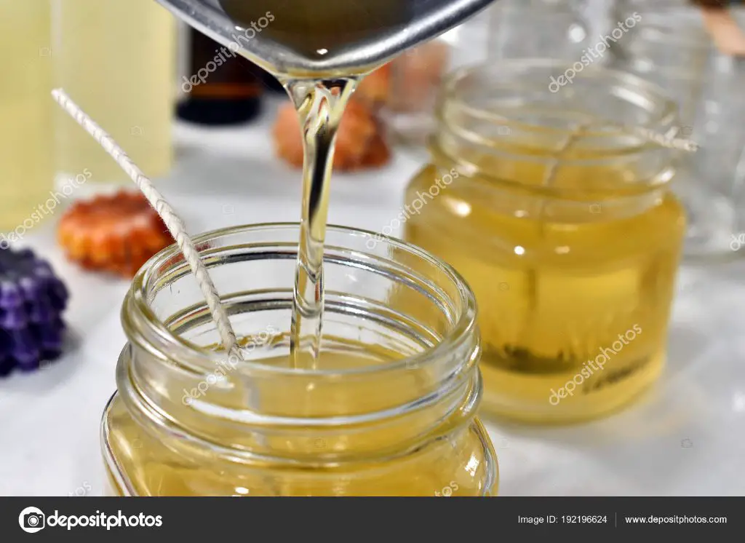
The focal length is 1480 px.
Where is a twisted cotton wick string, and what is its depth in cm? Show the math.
Position in the image: (165, 216)
Edges: (60, 89), (241, 359)
Apparent size = √((241 - 60)² + (359 - 89)²) = 325 px
True size ≈ 6.5 cm
Depth = focal length × true size / apparent size = 1480 × 6.5 / 325 = 29.6 cm
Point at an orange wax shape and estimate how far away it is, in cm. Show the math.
Position in the image: (113, 232)
Edges: (57, 234), (167, 232)
Apparent size = √((167 - 57)² + (234 - 232)²) = 110 px
True size ≈ 3.1 cm
Depth = focal length × true size / apparent size = 1480 × 3.1 / 110 = 41.7 cm
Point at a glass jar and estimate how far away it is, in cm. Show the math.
Position in the image: (287, 409)
Edges: (117, 379), (477, 376)
Apparent size = √((477 - 117)² + (379 - 376)²) = 360 px
True size ≈ 6.9 cm
Depth = focal length × true size / apparent size = 1480 × 6.9 / 360 = 28.4 cm
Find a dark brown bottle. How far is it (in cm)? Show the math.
Position in the image: (218, 84)
Edges: (188, 30), (239, 123)
Apparent size = √((239 - 188)² + (123 - 30)²) = 106 px
True size ≈ 3.7 cm
Depth = focal length × true size / apparent size = 1480 × 3.7 / 106 = 51.7 cm
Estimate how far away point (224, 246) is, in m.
0.31
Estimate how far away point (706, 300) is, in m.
0.43
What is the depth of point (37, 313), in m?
0.36
